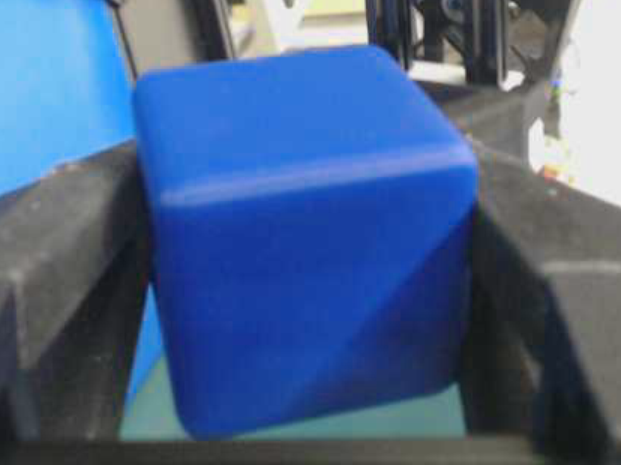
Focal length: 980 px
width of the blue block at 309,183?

3.6 centimetres.

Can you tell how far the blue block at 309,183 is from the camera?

10.5 centimetres.

